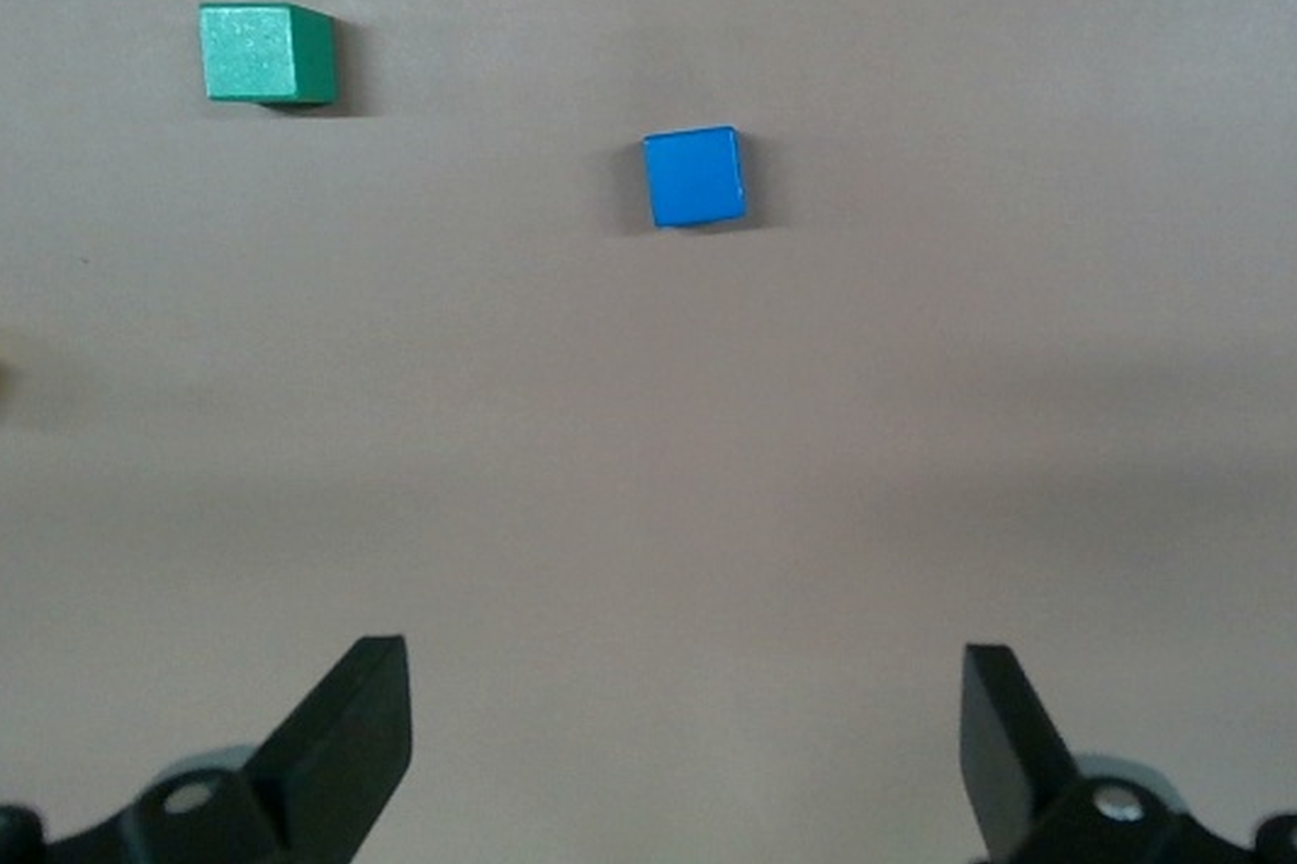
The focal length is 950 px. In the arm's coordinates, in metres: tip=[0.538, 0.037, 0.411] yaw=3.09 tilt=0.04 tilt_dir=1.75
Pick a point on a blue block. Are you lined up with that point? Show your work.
Blue block: at (694, 166)
Spot straight below the gripper: (727, 316)
Gap right in the picture: about -0.017 m
Gap up in the picture: about 0.090 m
Picture right, in the arm's axes = (cos(yaw), sin(yaw)) = (cos(3.09), sin(3.09)) = (-0.999, 0.052)
Picture up, in the arm's axes = (-sin(yaw), cos(yaw)) = (-0.052, -0.999)
Move = gap right * picture right + gap up * picture up = -0.017 * (-0.999, 0.052) + 0.090 * (-0.052, -0.999) = (0.012, -0.091) m
Goal = tip + move = (0.538, 0.037) + (0.012, -0.091) = (0.550, -0.054) m
Distance to move = sqrt(0.012^2 + (-0.091)^2) = 0.092 m
Lined up (within 0.02 m)? 0.092 >= 0.02, so no
